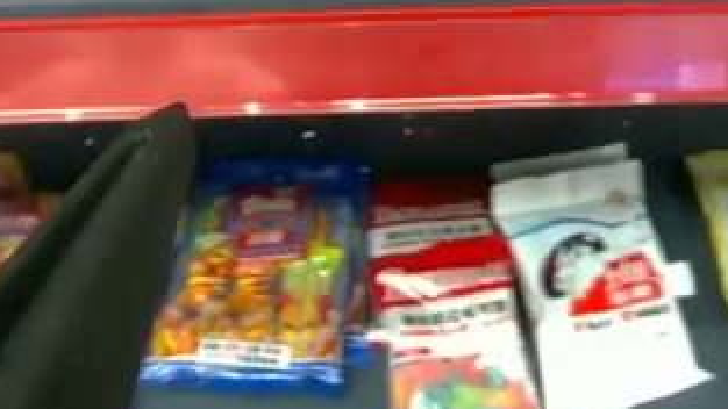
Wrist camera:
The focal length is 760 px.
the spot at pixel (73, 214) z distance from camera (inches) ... 4.1
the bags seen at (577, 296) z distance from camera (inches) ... 24.6
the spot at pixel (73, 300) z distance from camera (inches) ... 3.6
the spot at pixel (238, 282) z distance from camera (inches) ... 26.2
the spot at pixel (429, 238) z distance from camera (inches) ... 27.1
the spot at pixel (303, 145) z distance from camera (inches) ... 29.6
